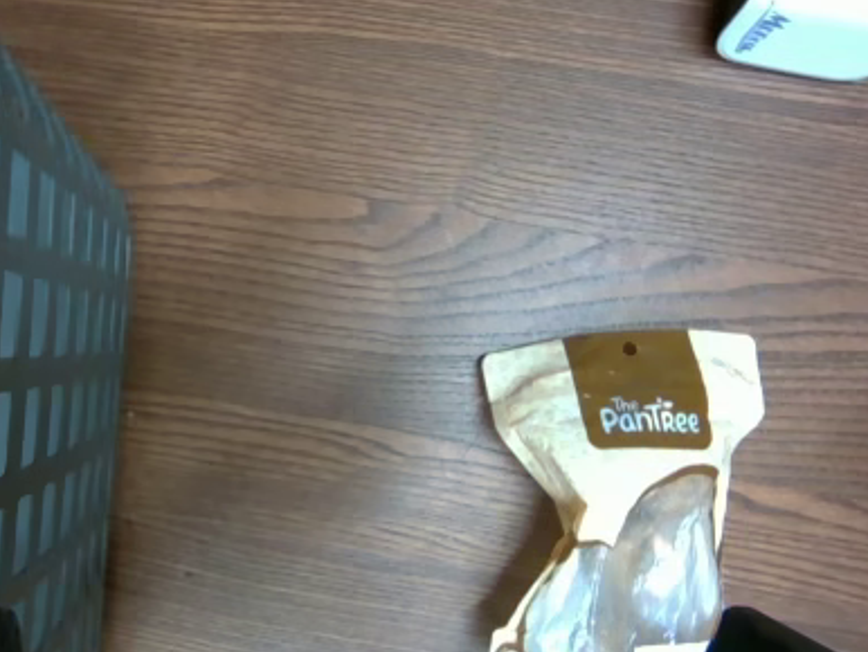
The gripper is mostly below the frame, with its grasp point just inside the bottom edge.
Operator: Tell me the sideways offset of the packet at [626, 408] relative to the end effector. Give it in meters.
Robot: 0.14 to the right
Operator: How far ahead of the fingertips, in the direction they point, is the packet at [626, 408]? Give it in meters. Number only.
Robot: 0.26
